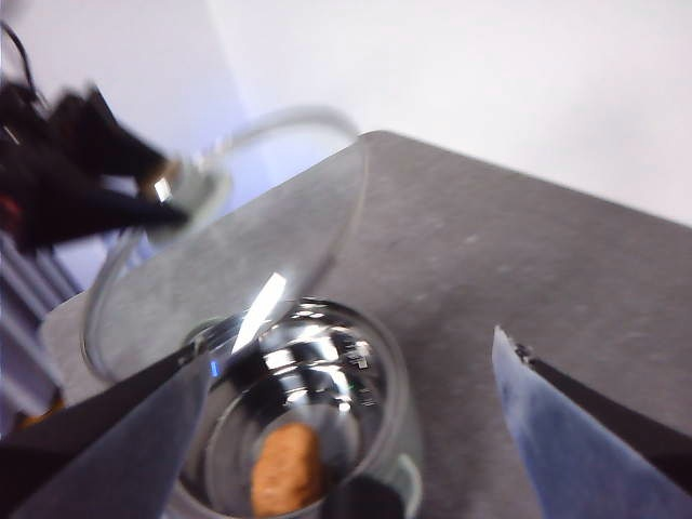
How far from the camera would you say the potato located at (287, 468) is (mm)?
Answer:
Estimated at 417 mm.
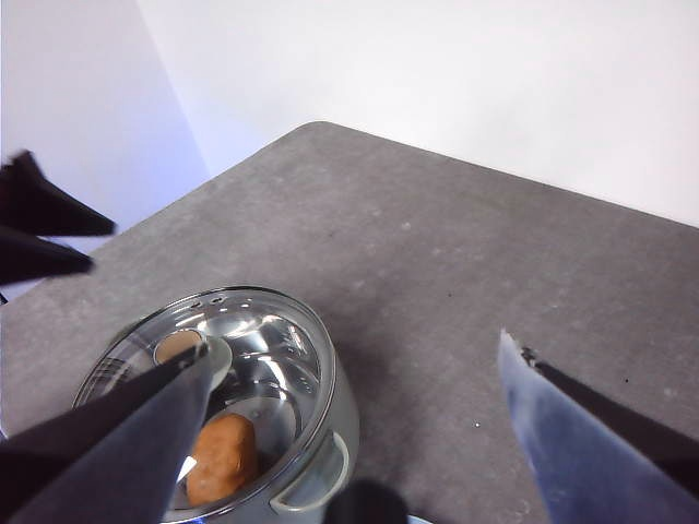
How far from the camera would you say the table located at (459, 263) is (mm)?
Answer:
Estimated at 692 mm.
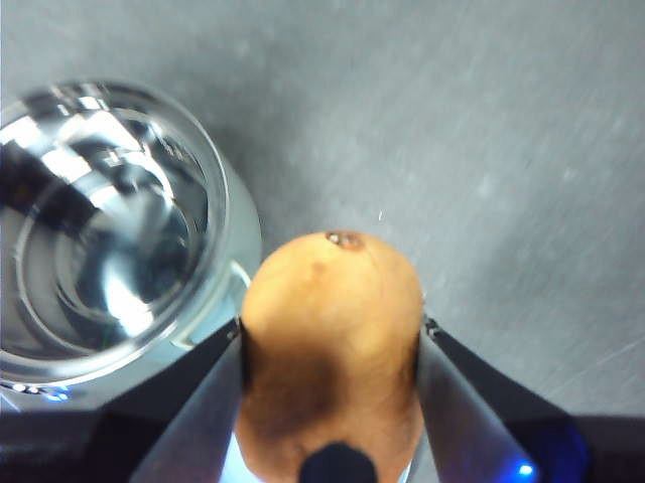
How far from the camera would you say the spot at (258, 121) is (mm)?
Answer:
Estimated at 501 mm.
